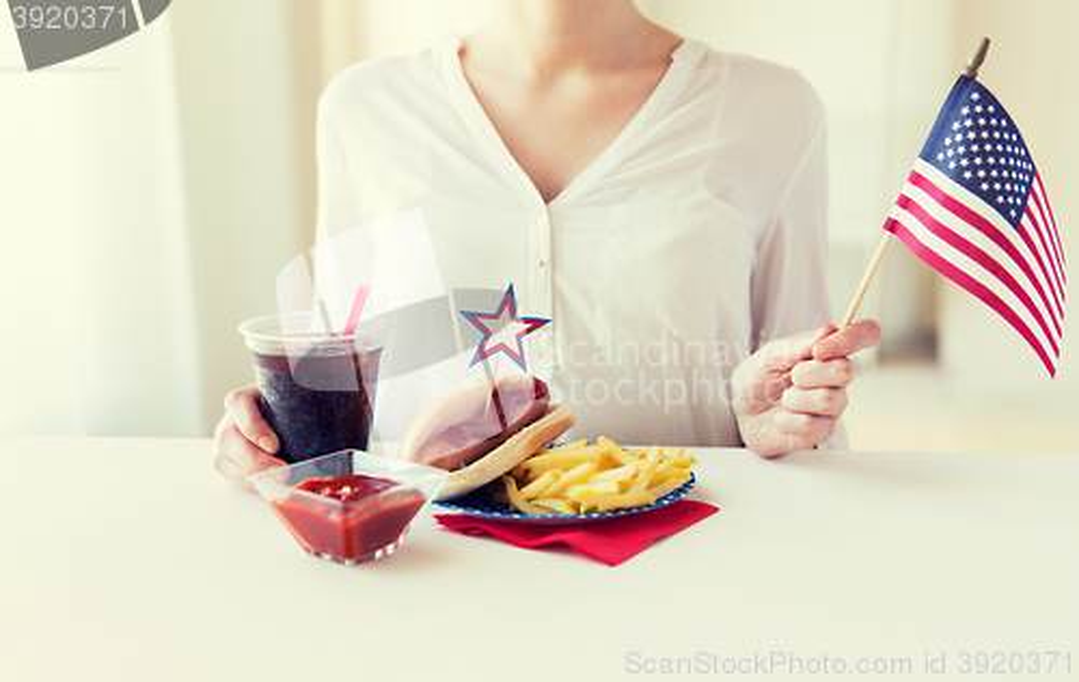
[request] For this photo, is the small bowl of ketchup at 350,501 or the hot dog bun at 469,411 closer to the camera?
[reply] small bowl of ketchup
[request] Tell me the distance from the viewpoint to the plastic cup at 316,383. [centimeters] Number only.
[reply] 73.5
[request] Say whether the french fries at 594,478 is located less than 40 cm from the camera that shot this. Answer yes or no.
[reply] No.
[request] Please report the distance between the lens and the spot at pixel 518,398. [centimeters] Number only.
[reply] 76.6
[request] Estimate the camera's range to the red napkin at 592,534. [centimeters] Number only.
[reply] 69.4
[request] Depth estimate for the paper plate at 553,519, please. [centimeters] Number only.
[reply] 69.0
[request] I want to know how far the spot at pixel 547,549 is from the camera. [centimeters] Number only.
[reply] 68.7
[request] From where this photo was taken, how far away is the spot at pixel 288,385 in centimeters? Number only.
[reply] 74.0
